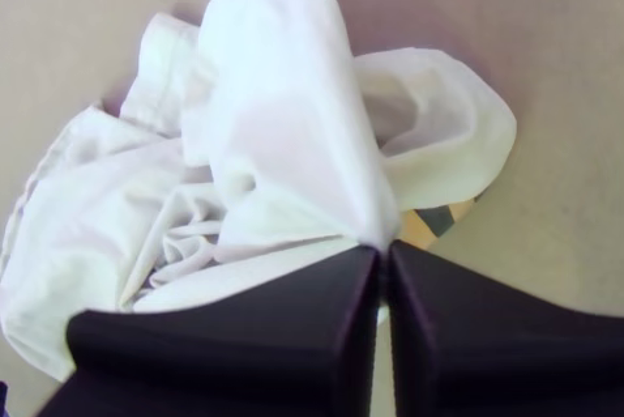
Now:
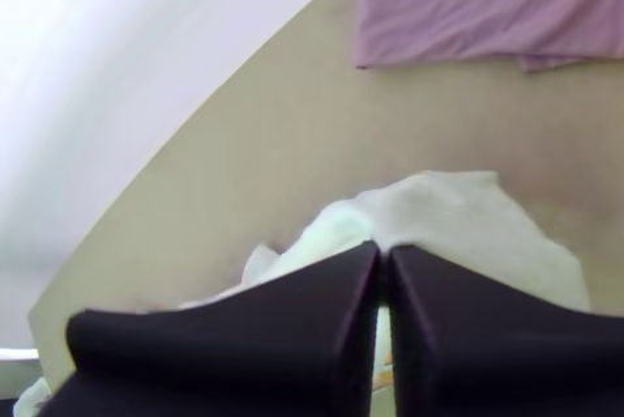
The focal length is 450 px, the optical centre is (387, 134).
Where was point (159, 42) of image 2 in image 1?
out of view
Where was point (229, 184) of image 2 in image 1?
out of view
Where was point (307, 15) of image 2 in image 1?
out of view
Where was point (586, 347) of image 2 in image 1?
on the gripper
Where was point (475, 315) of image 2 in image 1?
on the gripper
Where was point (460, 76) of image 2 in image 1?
out of view
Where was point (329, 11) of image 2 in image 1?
out of view
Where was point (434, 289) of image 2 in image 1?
on the gripper
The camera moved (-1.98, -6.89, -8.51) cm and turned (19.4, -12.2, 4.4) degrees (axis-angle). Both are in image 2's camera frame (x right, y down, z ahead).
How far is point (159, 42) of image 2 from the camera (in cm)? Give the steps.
Same point in image 1: out of view, so can't triangulate
Depth ≈ 47.8 cm
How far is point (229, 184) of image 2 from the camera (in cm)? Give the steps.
Same point in image 1: out of view, so can't triangulate
Depth ≈ 47.6 cm
